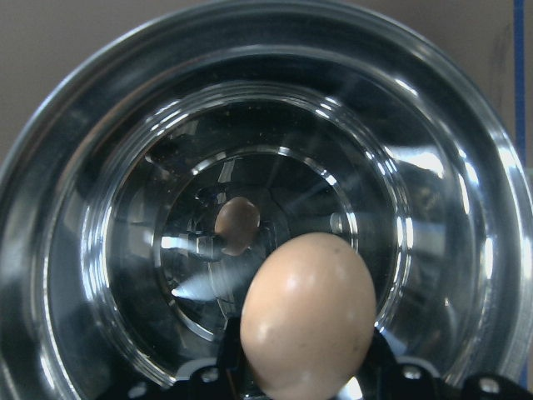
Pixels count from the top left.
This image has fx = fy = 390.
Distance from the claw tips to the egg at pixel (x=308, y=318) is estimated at 5 centimetres.
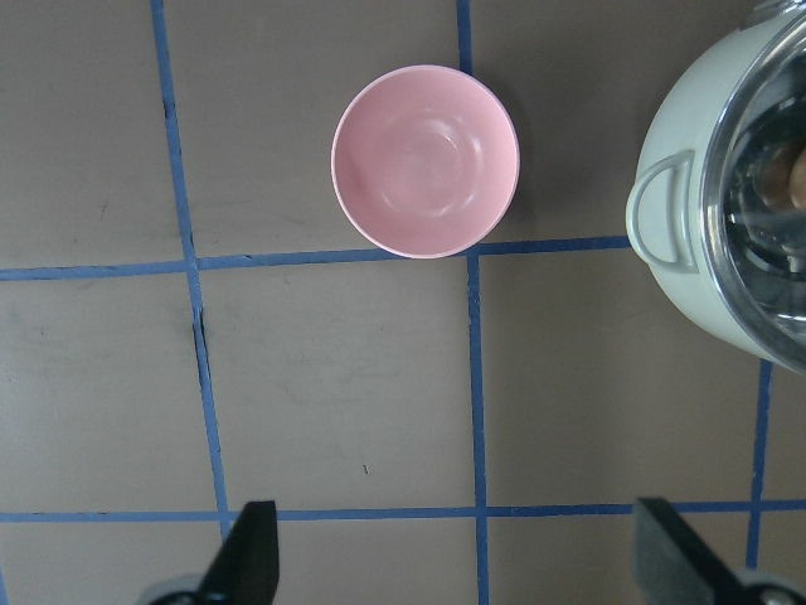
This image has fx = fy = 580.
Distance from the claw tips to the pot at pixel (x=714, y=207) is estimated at 27 centimetres.
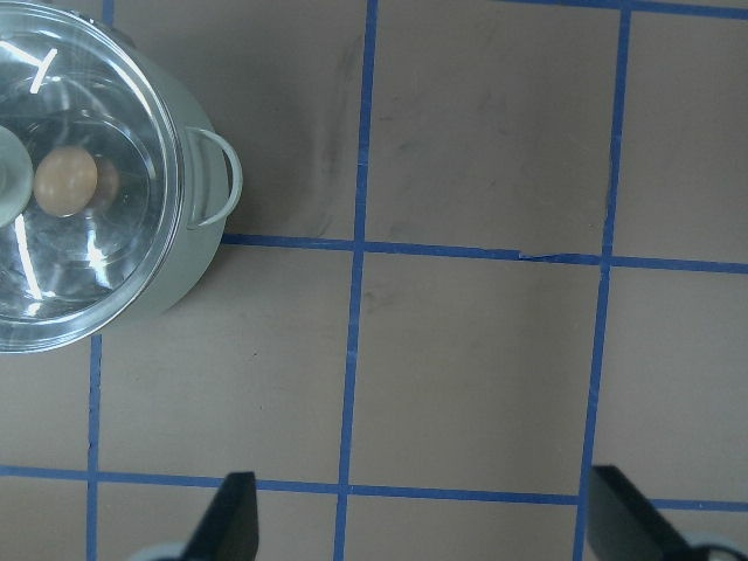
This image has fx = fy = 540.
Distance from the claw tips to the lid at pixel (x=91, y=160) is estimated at 41 centimetres.
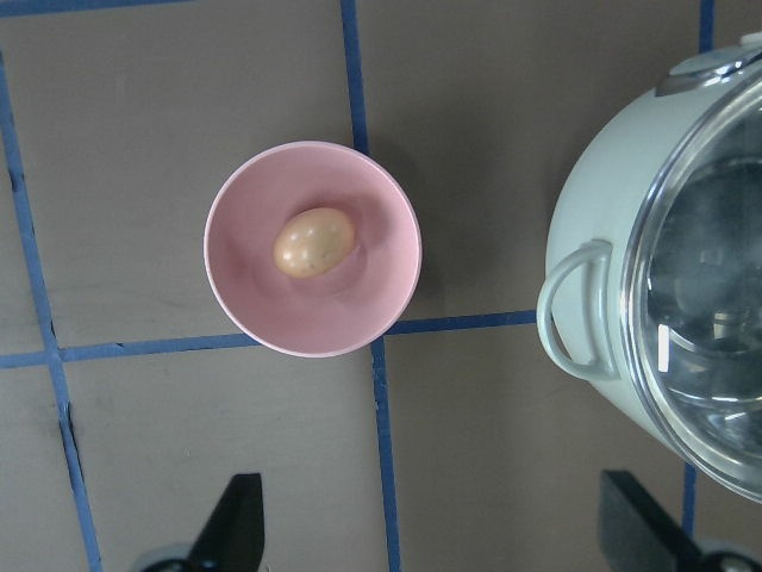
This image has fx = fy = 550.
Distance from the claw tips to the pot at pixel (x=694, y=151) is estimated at 21 centimetres.
